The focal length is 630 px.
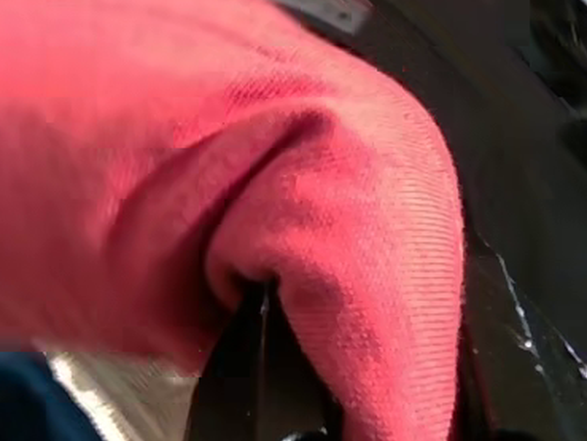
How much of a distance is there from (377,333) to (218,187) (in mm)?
35

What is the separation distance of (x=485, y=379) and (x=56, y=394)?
40.1cm

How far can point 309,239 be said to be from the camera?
0.264 feet

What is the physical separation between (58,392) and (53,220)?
0.350 meters

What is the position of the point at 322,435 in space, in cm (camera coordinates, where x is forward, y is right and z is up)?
(7.2, 0.3, -2.4)

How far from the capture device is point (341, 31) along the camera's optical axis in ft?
1.267

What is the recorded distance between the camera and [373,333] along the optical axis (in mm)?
76

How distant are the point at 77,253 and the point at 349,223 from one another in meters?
0.056

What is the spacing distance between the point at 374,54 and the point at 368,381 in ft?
1.110

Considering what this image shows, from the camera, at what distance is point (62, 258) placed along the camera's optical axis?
11.4cm

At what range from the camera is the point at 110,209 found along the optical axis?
0.106m

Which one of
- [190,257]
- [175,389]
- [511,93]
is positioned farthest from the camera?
[175,389]

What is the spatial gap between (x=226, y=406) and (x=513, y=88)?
1.104ft

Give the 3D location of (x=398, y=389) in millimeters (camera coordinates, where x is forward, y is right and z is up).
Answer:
(75, 12, -20)

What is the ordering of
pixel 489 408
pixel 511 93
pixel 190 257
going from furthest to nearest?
pixel 511 93 → pixel 190 257 → pixel 489 408

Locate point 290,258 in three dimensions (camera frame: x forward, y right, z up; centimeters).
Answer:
(8.1, 0.0, -0.5)

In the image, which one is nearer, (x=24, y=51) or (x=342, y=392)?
(x=342, y=392)

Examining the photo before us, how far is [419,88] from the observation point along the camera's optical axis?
0.387 m

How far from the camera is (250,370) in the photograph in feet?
0.260

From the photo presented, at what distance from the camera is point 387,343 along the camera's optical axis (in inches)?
2.98

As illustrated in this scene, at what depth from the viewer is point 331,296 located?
0.077m

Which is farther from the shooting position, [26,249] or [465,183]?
[465,183]

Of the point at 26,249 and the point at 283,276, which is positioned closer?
the point at 283,276
